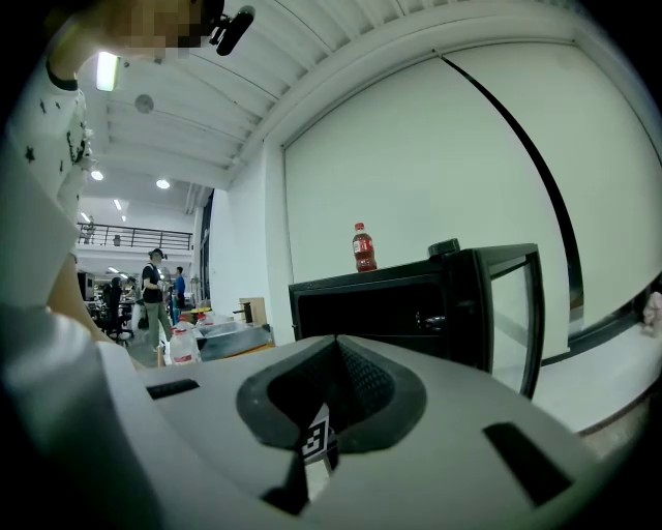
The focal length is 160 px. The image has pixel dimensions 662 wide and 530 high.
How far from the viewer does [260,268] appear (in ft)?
4.11

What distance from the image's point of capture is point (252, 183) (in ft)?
4.99

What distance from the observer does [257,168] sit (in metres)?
1.51

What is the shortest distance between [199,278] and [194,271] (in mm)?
365

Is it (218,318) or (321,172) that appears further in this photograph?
(218,318)

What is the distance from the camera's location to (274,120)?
51.82 inches

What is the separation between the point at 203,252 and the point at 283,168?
3859mm

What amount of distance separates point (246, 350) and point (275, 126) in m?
2.12

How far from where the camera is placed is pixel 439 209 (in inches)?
25.90

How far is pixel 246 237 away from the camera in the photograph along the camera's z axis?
57.83 inches

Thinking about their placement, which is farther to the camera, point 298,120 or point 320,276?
point 298,120

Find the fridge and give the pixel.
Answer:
(392,300)

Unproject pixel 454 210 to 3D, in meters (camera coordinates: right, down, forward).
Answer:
(0.573, -0.240, 0.612)

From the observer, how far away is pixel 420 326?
251 mm

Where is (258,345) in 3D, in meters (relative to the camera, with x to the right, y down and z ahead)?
(-0.527, 0.588, 0.956)

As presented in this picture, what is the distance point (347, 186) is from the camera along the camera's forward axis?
100.0 cm

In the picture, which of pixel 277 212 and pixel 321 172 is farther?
pixel 277 212

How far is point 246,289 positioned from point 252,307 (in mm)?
257
